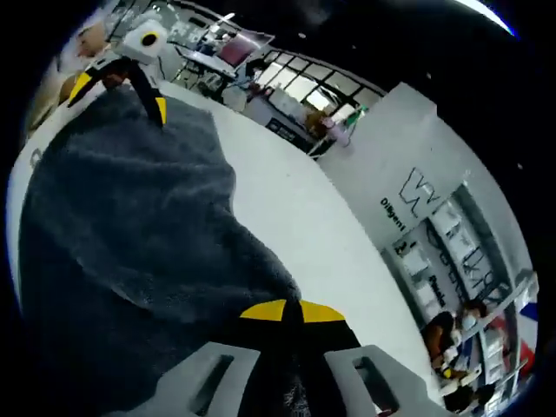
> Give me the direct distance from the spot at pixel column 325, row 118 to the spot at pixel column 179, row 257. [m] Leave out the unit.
2.32
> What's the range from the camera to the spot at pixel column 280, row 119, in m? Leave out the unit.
2.10
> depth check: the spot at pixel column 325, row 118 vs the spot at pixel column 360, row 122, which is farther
spot at pixel column 360, row 122
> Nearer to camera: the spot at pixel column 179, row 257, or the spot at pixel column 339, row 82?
spot at pixel column 179, row 257
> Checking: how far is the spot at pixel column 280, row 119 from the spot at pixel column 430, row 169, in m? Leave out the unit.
2.16
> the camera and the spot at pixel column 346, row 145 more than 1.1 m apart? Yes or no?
yes
